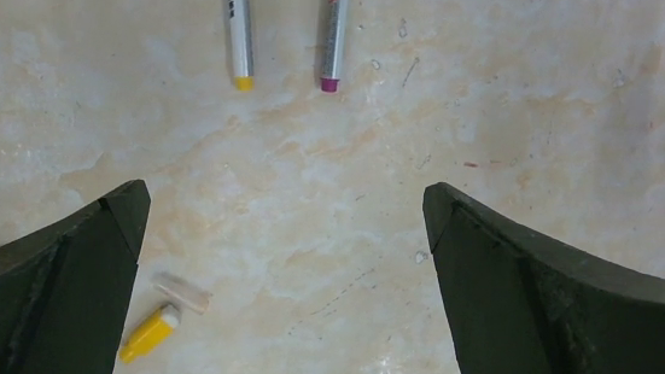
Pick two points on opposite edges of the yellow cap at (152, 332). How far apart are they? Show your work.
True span ≈ 4.3 cm
Edge pixels: (124, 361), (176, 309)
Span in pixels = √((176 − 124)² + (361 − 309)²) = 74 px
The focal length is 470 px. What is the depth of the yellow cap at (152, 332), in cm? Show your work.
Distance from the camera = focal length × true span ÷ span in pixels = 470 × 4.3 ÷ 74 = 27.3 cm
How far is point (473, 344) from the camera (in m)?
0.110
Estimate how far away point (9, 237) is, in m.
0.254
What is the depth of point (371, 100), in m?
0.274
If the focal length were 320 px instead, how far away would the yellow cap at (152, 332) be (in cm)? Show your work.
Distance from the camera = focal length × true span ÷ span in pixels = 320 × 4.3 ÷ 74 = 18.6 cm
